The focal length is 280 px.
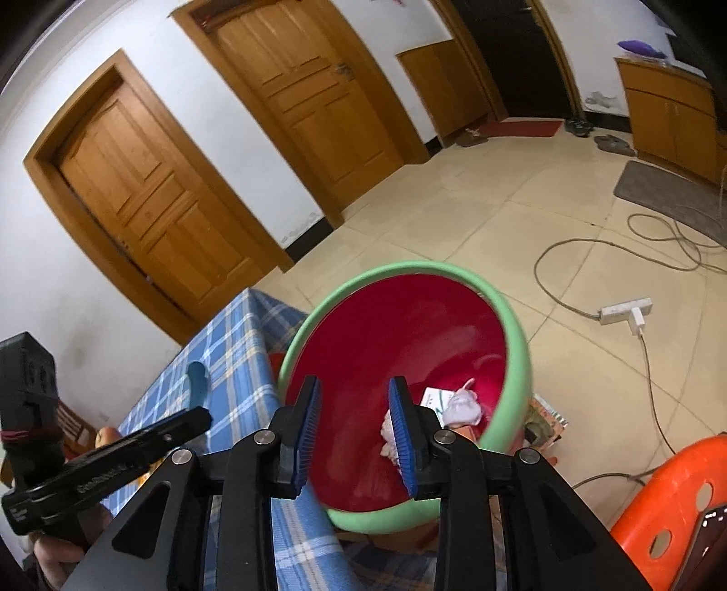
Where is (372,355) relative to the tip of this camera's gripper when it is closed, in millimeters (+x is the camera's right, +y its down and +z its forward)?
(18, 19, 223)

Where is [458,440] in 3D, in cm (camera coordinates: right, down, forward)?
(3.0, 3.9, 7.3)

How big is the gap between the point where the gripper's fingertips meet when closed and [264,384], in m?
0.15

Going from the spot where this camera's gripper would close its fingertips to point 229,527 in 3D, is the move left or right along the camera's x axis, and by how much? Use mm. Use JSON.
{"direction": "left", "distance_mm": 29}

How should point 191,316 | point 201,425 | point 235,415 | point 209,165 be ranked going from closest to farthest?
1. point 201,425
2. point 235,415
3. point 209,165
4. point 191,316

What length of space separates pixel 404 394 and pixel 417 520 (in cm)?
8.9

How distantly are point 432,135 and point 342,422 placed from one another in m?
2.25

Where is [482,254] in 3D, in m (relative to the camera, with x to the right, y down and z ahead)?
(0.482, -0.216, 0.991)

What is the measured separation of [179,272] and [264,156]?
3.300 feet

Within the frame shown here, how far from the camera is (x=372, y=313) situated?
1.042 feet

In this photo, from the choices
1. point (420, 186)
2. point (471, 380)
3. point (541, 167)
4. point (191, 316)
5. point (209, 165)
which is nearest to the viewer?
point (471, 380)

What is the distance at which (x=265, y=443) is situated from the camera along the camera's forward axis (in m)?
0.07

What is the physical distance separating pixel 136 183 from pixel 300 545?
2087 millimetres

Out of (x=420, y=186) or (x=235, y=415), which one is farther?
(x=420, y=186)

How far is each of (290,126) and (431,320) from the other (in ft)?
6.14

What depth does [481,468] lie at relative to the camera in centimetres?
6.1

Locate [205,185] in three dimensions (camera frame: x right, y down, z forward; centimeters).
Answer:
(-98.8, -81.2, 149.8)

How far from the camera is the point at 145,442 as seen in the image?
10.3 centimetres

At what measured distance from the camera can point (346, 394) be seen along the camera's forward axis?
0.35 meters

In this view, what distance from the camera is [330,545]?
0.12 m

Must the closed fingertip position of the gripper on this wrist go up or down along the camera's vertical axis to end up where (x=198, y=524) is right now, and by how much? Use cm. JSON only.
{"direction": "down", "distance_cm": 1.9}

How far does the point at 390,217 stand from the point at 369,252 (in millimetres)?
307

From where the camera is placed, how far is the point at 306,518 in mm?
139

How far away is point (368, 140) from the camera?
1867 millimetres

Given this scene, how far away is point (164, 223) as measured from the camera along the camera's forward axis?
59.21 inches

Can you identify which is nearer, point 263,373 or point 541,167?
point 263,373

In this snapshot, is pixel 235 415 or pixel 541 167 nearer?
pixel 235 415
